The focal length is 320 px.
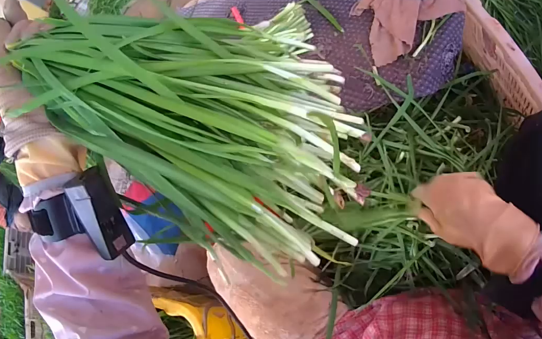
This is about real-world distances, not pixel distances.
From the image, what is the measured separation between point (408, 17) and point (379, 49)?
3.06 inches

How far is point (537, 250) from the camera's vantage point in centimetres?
21.3

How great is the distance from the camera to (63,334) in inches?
7.65

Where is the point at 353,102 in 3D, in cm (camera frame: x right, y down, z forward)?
(13.1, -10.6, 48.9)

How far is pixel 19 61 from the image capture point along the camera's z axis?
0.178 meters

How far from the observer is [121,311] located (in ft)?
0.770

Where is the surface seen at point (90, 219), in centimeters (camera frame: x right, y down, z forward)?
(-12.9, 3.7, 20.3)

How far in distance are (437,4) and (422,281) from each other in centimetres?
44.0

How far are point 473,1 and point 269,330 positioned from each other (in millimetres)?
633

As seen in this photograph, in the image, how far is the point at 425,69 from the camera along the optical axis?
17.04 inches

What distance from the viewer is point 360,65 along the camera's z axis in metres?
0.489

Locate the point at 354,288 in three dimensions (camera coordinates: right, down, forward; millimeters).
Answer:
(146, 209, 522)

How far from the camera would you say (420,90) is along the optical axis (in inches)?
17.16

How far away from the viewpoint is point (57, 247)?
0.209 m

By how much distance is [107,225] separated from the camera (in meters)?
0.212
